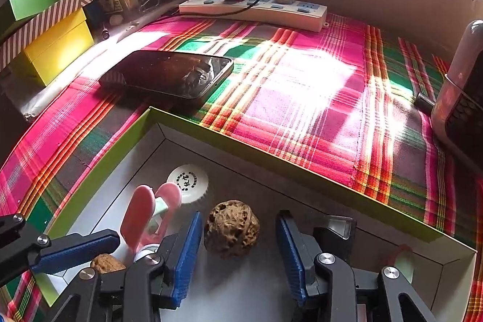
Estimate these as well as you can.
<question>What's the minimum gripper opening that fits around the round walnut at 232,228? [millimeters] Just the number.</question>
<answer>28</answer>
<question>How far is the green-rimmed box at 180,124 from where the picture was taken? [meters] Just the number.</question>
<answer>0.142</answer>
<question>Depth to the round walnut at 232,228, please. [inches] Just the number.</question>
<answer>4.2</answer>
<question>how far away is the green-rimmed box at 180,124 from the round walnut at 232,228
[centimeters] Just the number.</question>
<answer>7.6</answer>
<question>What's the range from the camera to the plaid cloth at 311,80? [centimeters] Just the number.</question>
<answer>20.5</answer>
